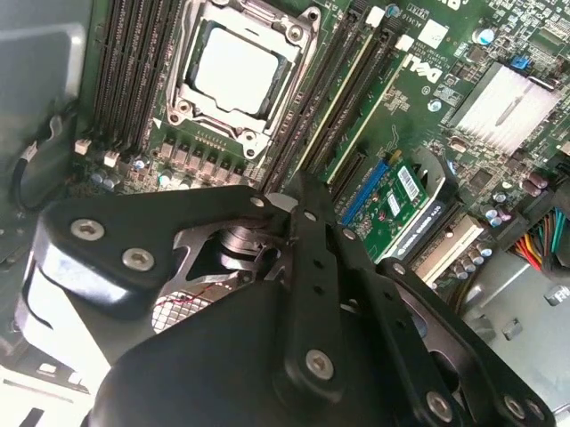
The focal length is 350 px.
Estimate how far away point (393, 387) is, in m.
0.07
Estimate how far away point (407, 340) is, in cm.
8.2
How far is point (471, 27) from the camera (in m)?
0.20
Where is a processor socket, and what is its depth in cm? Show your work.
Location: (242, 58)
Edges: (174, 58), (298, 86)
Size in pixels = √((298 − 174)² + (86 − 58)²) = 127 px
Physical size ≈ 7.8 cm
Depth = focal length × physical size ÷ size in pixels = 350 × 7.8 ÷ 127 = 21.5 cm
